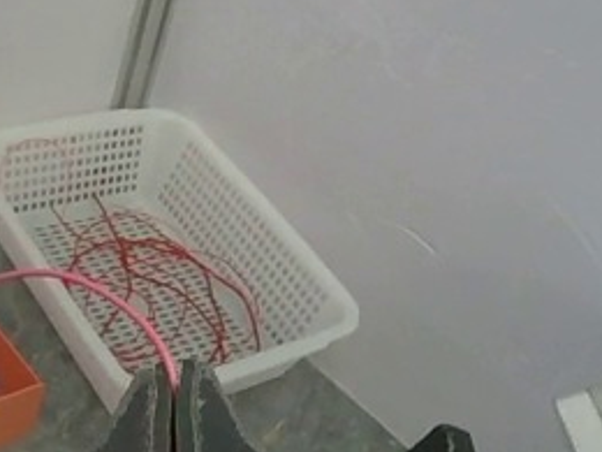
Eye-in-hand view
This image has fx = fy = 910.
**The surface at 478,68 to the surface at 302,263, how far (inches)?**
Around 9.7 in, point to point.

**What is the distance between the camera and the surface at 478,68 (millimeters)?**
777 mm, roughly.

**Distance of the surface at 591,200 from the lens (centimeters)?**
About 75.6 cm.

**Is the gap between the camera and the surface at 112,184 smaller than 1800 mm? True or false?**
True.

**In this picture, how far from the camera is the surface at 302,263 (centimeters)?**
It's 88.8 cm away.

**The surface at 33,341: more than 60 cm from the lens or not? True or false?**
True.

